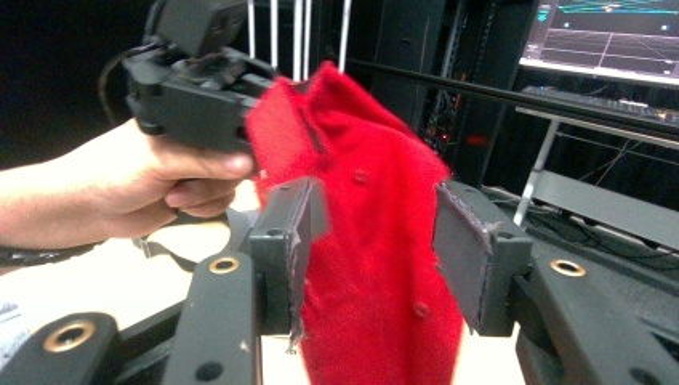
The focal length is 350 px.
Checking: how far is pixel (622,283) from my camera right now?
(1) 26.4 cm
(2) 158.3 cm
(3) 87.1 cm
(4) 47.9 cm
(2)
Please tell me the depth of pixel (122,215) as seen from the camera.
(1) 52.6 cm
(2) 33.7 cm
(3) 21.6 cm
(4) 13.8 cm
(3)
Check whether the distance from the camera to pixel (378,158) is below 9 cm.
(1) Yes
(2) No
(2)
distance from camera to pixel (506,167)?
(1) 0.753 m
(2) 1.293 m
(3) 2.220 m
(3)
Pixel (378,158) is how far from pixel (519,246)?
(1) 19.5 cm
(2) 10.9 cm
(2)
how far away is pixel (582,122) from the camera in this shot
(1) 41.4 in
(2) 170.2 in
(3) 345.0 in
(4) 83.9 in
(1)
